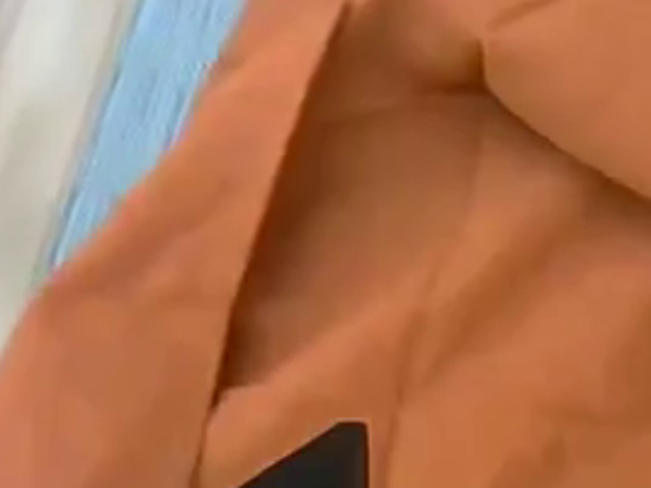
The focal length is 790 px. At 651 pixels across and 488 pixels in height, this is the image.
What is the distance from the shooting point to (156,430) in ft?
0.755

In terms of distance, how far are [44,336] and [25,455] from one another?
0.115 ft

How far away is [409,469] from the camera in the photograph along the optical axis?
0.226m

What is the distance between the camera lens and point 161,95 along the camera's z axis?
13.35 inches

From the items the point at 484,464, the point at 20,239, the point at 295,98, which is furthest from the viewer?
the point at 20,239

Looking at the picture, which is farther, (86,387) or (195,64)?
(195,64)

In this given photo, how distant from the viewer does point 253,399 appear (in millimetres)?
237

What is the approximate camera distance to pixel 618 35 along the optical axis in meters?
0.217

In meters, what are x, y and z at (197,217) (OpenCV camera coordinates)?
(-0.037, -0.007, 0.249)

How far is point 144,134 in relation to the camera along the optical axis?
1.094 ft

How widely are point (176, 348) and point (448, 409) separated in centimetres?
8.3

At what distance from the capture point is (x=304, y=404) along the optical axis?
233 millimetres

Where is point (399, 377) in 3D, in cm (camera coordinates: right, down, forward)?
(2.3, 4.0, 23.4)

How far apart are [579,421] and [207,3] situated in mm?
235

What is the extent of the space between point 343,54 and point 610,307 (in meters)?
0.115

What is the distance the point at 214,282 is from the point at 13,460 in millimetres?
73

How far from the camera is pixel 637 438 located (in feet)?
0.670

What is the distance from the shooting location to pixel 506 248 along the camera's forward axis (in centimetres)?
23.7

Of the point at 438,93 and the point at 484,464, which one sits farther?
the point at 438,93

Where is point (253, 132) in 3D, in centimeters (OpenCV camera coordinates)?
(-2.0, -3.3, 24.7)

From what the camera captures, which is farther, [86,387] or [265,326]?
[265,326]

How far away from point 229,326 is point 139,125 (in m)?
0.117

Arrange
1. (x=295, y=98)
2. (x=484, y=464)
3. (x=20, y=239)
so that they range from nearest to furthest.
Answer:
(x=484, y=464), (x=295, y=98), (x=20, y=239)
